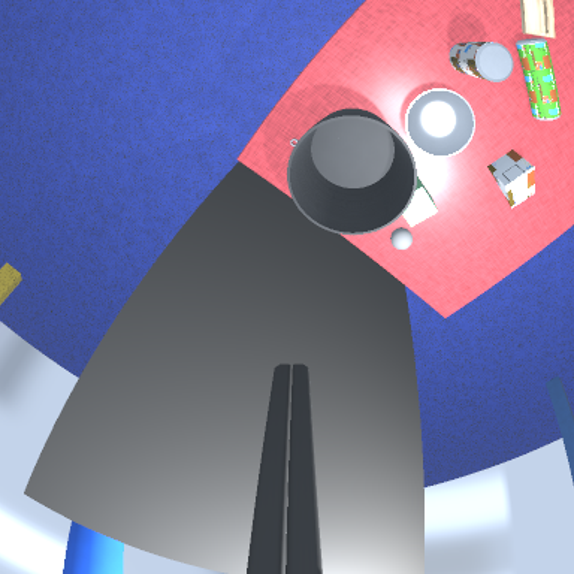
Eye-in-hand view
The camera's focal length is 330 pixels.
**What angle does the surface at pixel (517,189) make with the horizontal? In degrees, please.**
About 39°

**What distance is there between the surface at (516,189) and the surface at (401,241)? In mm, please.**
About 232 millimetres

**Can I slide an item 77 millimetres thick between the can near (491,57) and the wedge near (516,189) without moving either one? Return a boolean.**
True

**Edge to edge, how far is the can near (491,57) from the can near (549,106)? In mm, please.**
About 62 millimetres

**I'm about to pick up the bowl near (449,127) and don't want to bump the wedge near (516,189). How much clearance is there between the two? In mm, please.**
About 71 millimetres

